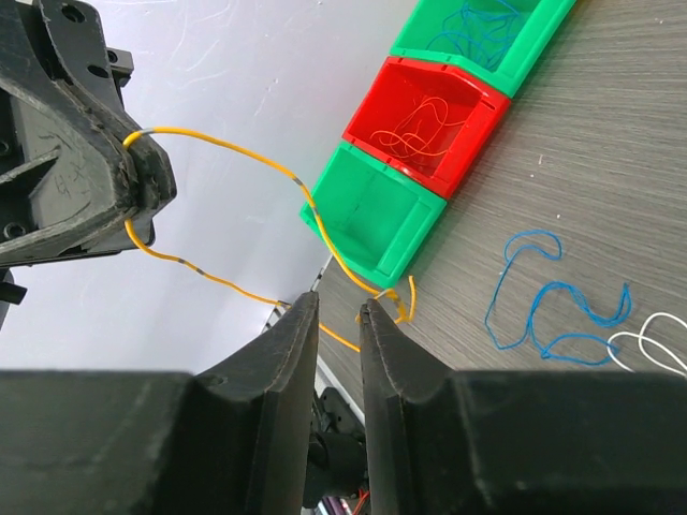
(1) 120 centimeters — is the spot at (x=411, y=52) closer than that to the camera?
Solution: Yep.
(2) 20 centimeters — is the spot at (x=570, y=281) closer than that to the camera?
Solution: Nope.
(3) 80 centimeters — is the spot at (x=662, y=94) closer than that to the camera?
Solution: Yep.
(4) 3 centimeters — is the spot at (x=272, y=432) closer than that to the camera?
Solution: Nope.
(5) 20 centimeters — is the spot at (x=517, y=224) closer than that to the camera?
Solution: Nope.
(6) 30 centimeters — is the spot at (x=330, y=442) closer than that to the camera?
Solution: Nope.
